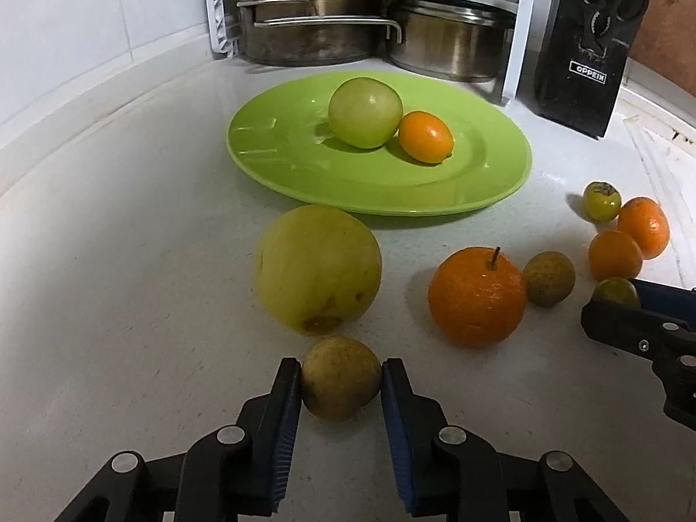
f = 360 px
(1) How wide does the hand have to open to take the small round brownish fruit located at (339, 378)? A rough figure will do.
Solution: 3cm.
(2) What's the camera depth reading for the white worktop located at (111, 301)? A rough figure will do.
Solution: 16cm.
